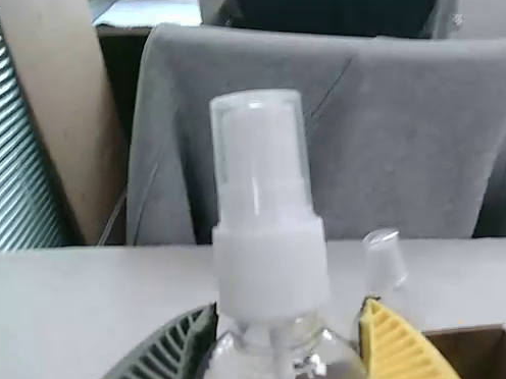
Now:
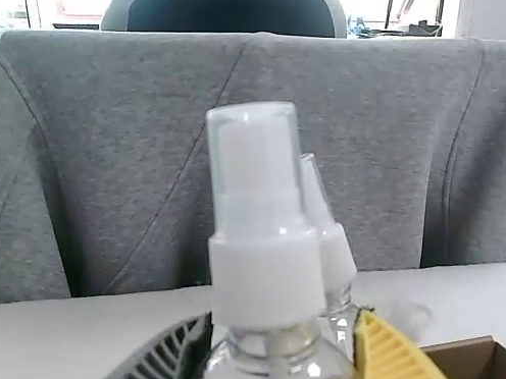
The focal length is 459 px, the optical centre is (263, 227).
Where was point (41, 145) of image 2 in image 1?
[181, 125]
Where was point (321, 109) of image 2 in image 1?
[406, 110]
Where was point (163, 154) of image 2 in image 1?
hidden
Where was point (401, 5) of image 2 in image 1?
out of view
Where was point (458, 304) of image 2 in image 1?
[499, 274]
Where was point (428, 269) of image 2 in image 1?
[478, 240]
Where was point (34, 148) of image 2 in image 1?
[174, 128]
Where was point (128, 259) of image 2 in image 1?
hidden
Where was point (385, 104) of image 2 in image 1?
[462, 107]
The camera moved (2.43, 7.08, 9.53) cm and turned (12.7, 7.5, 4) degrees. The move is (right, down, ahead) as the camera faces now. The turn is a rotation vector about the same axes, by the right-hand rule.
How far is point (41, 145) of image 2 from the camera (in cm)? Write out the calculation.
Match in image 1: (181, 125)
Lens distortion: small
With the camera's turn undone = (181, 125) rotated by (-12.7, -7.5, -4) degrees = (116, 235)
Disparity in y = 235 - 145 = 90 px
Pixels from centre = 235 - 227 = 8 px
Depth = (focal length × move down - pixels from centre × move ahead) / disparity = (459 × 7.08 - 8 × 9.53) / 90 = (3249.72 - 76.24) / 90 = 3173.48 / 90 = 35.3 cm
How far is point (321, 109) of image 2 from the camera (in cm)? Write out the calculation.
Match in image 1: (406, 110)
Lens distortion: small
With the camera's turn undone = (406, 110) rotated by (-12.7, -7.5, -4) degrees = (334, 209)
Disparity in y = 209 - 109 = 100 px
Pixels from centre = 209 - 227 = -18 px
Depth = (focal length × move down - pixels from centre × move ahead) / disparity = (459 × 7.08 - (-18) × 9.53) / 100 = (3249.72 - (-171.54)) / 100 = 3421.26 / 100 = 34.2 cm
